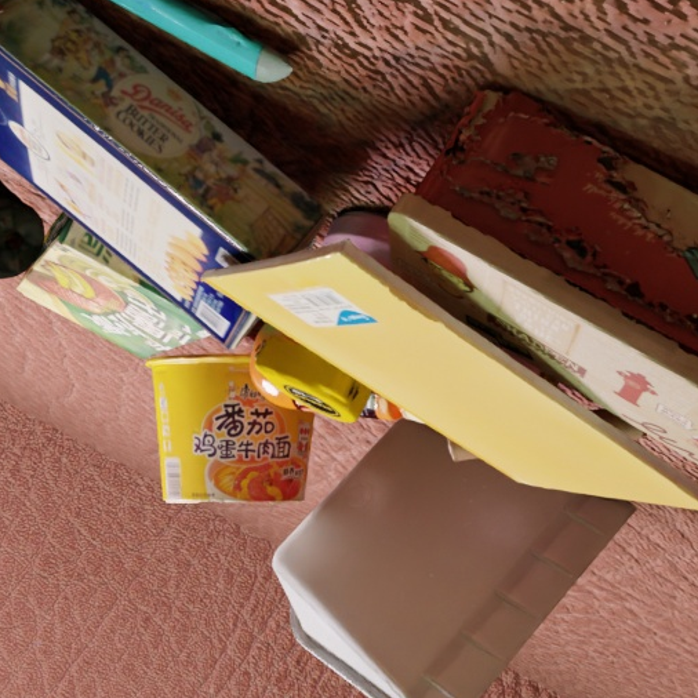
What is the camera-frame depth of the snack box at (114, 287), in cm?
86.9
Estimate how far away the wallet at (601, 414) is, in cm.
70.3
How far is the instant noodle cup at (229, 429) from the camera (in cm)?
96.8
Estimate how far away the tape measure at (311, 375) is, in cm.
69.3
